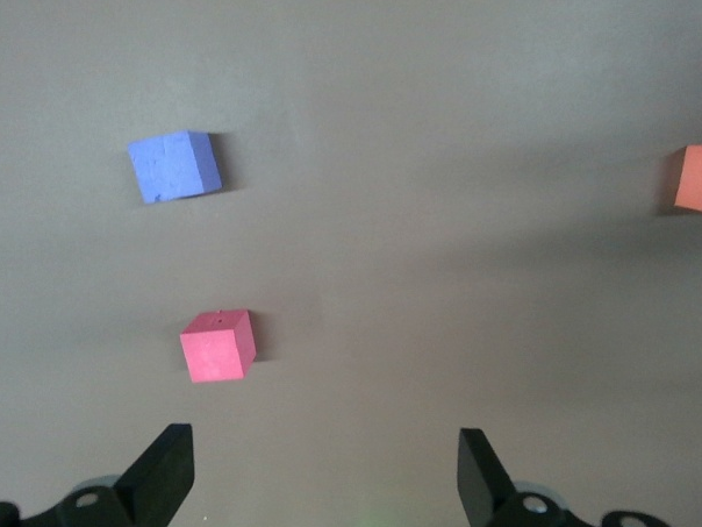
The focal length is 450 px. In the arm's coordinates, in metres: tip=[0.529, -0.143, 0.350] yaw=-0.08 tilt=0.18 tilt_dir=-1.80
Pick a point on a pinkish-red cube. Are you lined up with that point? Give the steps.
Pinkish-red cube: at (219, 344)
Spot straight below the gripper: (353, 255)
Error right in the image ≈ -0.145 m
Error up in the image ≈ -0.085 m
Image right, in the arm's axes = (cos(yaw), sin(yaw)) = (cos(-0.08), sin(-0.08)) = (0.997, -0.080)
Image up, in the arm's axes = (-sin(yaw), cos(yaw)) = (0.080, 0.997)
Move = error right * image right + error up * image up = -0.145 * (0.997, -0.080) + (-0.085) * (0.080, 0.997) = (-0.151, -0.073) m
Target = tip + move = (0.529, -0.143) + (-0.151, -0.073) = (0.378, -0.216) m
Distance to move = sqrt((-0.151)^2 + (-0.073)^2) = 0.168 m
Lined up (within 0.02 m)? 0.168 >= 0.02, so no
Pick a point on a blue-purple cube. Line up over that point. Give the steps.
Blue-purple cube: at (173, 165)
Spot straight below the gripper: (353, 255)
Error right in the image ≈ -0.168 m
Error up in the image ≈ 0.103 m
Image right, in the arm's axes = (cos(yaw), sin(yaw)) = (cos(-0.08), sin(-0.08)) = (0.997, -0.080)
Image up, in the arm's axes = (-sin(yaw), cos(yaw)) = (0.080, 0.997)
Move = error right * image right + error up * image up = -0.168 * (0.997, -0.080) + 0.103 * (0.080, 0.997) = (-0.159, 0.116) m
Target = tip + move = (0.529, -0.143) + (-0.159, 0.116) = (0.370, -0.027) m
Distance to move = sqrt((-0.159)^2 + 0.116^2) = 0.197 m
Lined up before the move (within 0.02 m)? 0.197 >= 0.02, so no
